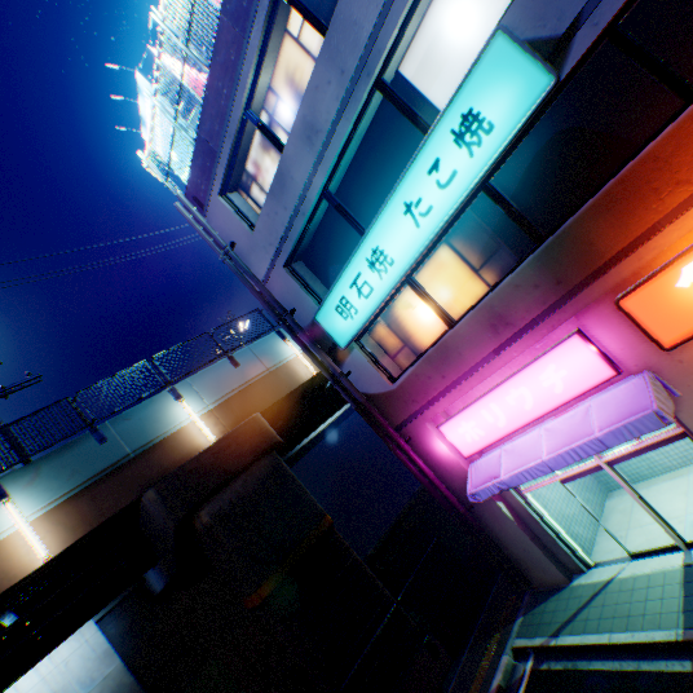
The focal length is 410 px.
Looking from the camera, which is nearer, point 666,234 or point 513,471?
point 666,234

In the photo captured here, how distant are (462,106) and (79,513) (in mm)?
13530

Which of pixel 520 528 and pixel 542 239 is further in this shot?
pixel 520 528

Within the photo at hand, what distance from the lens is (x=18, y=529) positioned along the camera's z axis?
1088cm

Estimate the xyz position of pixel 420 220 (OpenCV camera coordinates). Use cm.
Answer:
(158, -265, 862)

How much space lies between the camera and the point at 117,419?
13.3 m

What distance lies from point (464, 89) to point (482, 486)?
852 cm

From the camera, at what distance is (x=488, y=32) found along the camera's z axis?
7108mm

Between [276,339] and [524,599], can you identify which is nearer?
[524,599]

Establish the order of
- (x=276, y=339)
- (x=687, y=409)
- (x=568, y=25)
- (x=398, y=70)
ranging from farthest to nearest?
(x=276, y=339) → (x=398, y=70) → (x=687, y=409) → (x=568, y=25)

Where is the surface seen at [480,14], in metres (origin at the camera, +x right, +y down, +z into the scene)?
(2.33, -5.75, 7.07)

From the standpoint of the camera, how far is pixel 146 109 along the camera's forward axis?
1523cm

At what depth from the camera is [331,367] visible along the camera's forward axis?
39.6ft

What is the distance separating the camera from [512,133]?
6865 mm

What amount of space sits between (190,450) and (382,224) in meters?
9.61

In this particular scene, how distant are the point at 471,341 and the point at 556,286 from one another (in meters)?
2.22

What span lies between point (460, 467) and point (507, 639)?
14.5 ft

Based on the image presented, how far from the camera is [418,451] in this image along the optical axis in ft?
38.8

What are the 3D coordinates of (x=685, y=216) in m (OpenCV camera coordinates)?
(5.08, -1.95, 5.99)

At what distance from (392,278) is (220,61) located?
6.92 metres

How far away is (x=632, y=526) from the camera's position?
10.3 m

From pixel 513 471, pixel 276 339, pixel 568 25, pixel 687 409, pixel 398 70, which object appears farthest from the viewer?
pixel 276 339

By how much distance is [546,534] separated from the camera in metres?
10.5
